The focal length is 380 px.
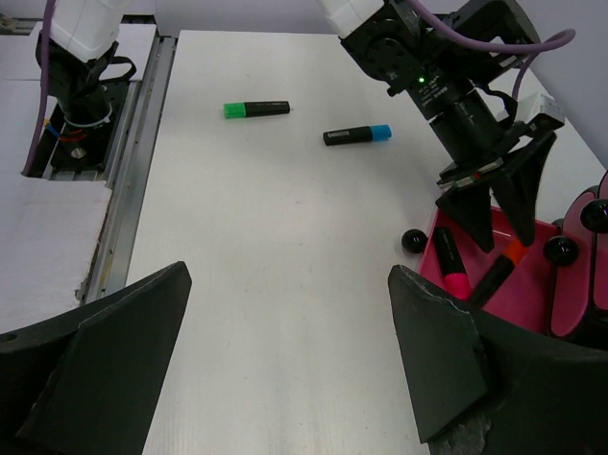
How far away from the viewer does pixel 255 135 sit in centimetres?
57.9

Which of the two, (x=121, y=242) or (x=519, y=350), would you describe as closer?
(x=519, y=350)

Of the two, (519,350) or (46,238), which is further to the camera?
(46,238)

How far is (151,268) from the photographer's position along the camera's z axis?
43.2 centimetres

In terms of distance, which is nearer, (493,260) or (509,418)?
(509,418)

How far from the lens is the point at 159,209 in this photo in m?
0.483

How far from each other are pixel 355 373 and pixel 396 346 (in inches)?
2.16

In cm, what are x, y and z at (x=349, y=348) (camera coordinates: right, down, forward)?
(4.7, 12.8, 39.4)

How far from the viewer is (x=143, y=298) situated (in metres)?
0.108

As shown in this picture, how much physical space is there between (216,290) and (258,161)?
21.0 cm

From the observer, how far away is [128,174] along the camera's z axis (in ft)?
1.748

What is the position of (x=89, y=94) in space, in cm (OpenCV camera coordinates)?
(-29.4, -18.2, 51.4)

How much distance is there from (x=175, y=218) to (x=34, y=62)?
1.458ft

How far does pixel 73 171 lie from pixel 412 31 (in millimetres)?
461

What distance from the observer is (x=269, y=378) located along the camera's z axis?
0.370 meters

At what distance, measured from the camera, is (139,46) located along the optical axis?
27.58 inches

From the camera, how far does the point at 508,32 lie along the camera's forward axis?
319 mm

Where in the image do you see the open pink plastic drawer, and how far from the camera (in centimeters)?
(521, 301), 42.9 centimeters
